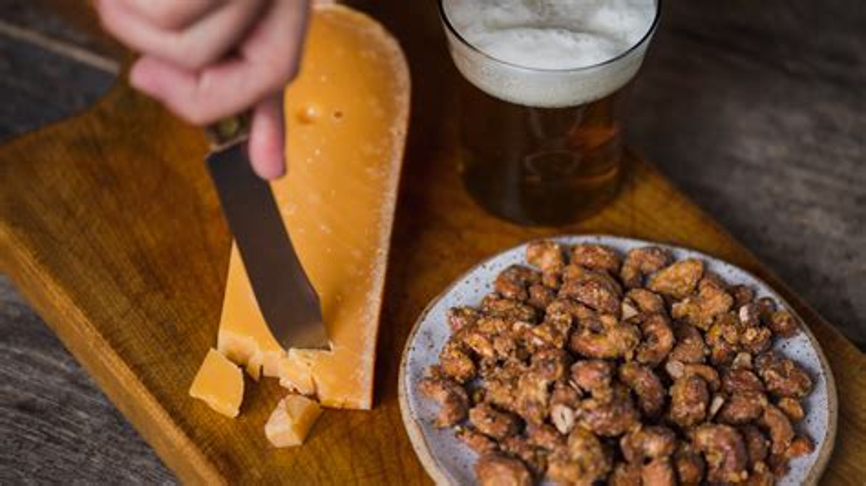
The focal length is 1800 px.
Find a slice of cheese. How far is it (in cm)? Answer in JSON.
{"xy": [218, 384], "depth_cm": 87.0}
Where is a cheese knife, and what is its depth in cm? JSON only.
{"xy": [264, 240], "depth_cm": 84.1}
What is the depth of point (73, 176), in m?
0.985
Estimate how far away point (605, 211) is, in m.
0.976
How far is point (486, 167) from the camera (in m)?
0.957
